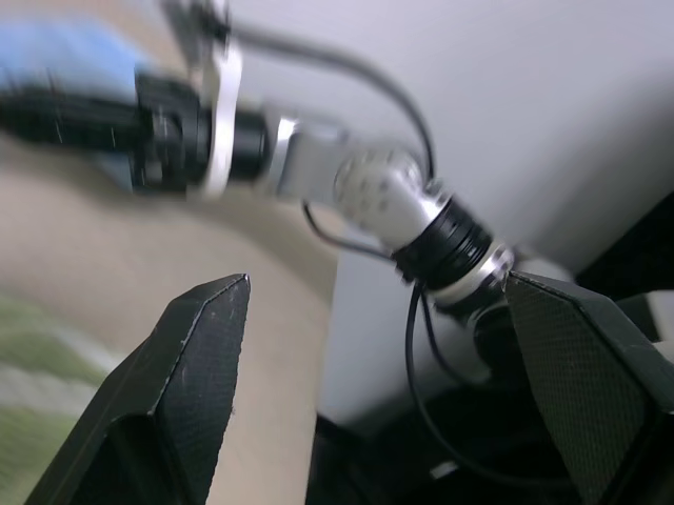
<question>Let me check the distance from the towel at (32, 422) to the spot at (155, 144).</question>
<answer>5.4 in</answer>
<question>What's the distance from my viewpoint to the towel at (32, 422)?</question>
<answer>6.5 in</answer>
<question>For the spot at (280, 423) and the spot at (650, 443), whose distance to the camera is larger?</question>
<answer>The spot at (280, 423)</answer>
